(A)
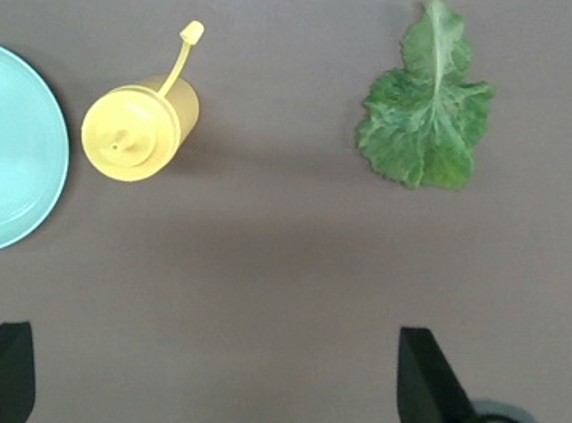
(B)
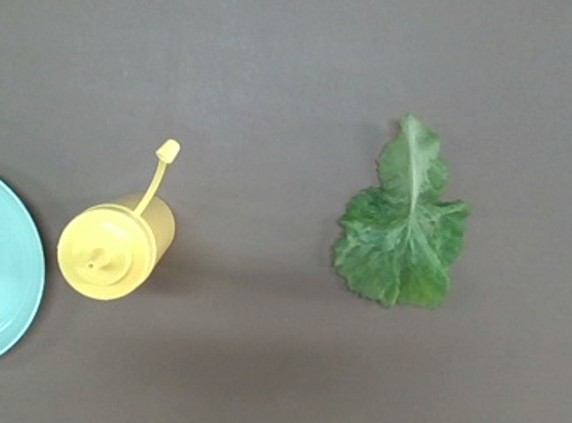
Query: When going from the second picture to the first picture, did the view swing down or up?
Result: down
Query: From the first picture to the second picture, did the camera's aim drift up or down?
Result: up
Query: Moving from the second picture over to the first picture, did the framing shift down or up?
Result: down
